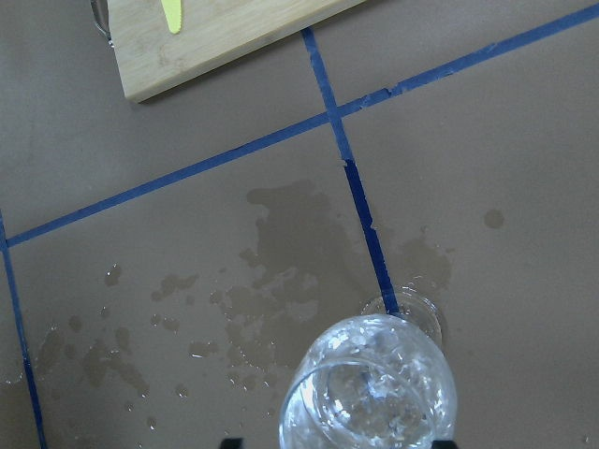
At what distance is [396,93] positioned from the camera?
1.183 feet

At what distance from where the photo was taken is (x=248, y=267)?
0.40 meters

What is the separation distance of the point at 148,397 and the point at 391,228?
28.6 cm

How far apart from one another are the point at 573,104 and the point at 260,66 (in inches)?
10.14

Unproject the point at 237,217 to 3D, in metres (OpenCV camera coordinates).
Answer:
(-0.059, -0.005, 0.400)

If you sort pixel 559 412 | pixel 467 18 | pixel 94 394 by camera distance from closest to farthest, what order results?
pixel 559 412
pixel 467 18
pixel 94 394

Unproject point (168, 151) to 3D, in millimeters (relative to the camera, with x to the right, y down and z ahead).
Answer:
(-130, -71, 426)

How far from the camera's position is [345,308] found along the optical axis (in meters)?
0.37

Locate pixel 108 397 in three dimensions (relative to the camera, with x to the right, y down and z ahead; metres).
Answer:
(-0.195, 0.176, 0.437)

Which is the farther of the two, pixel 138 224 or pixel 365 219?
pixel 138 224

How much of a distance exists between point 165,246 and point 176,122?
0.12 meters

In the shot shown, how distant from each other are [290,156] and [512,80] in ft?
0.61

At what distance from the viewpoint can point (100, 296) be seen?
0.44 metres

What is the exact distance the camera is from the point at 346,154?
0.37 meters

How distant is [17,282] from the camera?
0.48m

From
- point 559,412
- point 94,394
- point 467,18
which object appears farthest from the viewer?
point 94,394

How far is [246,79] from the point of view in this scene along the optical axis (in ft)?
1.32

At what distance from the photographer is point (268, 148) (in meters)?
0.39

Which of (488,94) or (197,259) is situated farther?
(197,259)

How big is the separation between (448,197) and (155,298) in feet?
0.94

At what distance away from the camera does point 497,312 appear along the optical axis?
0.33 metres

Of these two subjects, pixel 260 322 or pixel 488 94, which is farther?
pixel 260 322

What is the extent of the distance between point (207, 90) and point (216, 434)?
323 mm
